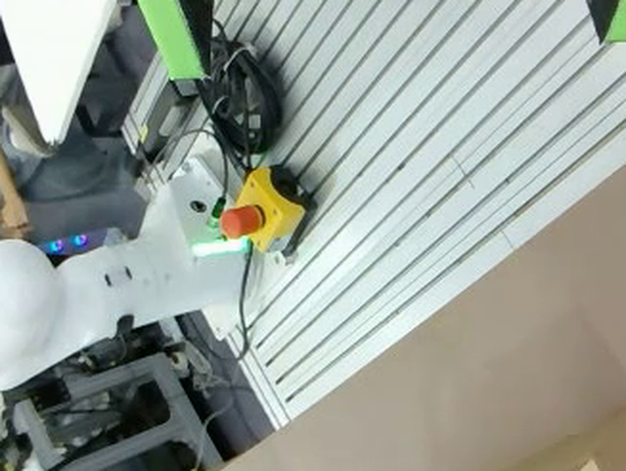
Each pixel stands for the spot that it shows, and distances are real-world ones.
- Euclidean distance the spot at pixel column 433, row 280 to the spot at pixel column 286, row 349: 29.9 cm
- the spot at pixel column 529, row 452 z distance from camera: 51.4 cm
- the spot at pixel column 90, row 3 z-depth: 104.3 cm
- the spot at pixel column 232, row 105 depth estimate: 90.8 cm
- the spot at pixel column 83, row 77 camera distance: 113.7 cm
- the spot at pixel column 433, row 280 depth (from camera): 73.9 cm
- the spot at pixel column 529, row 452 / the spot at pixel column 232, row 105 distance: 59.1 cm
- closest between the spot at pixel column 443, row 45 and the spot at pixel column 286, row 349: the spot at pixel column 443, row 45
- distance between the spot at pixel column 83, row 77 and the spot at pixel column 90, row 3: 14.2 cm
